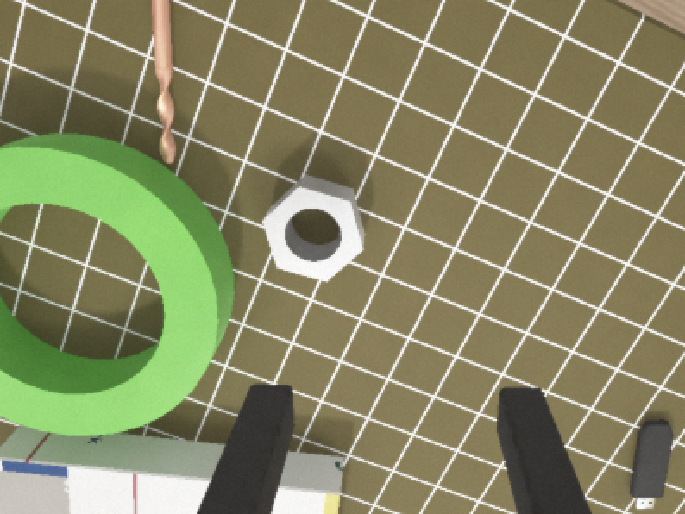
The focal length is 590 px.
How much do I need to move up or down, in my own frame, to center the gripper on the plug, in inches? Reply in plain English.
In the wrist camera image, the vertical offset of the plug from the gripper's pointing line is 4.2 inches down.
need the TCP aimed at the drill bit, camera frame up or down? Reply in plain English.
In the camera picture, the jaws need to travel toward the drill bit by going up.
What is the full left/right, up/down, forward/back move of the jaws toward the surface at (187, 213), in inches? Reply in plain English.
To touch the surface at (187, 213), the robot must shift its gripper 2.9 inches left, 0.5 inches up and 3.8 inches forward.
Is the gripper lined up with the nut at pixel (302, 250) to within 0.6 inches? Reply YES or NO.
NO.
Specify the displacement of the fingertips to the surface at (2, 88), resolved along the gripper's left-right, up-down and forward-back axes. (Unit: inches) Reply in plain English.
Getting the fingertips onto the surface at (2, 88) requires moving 5.5 inches left, 2.1 inches up and 4.3 inches forward.
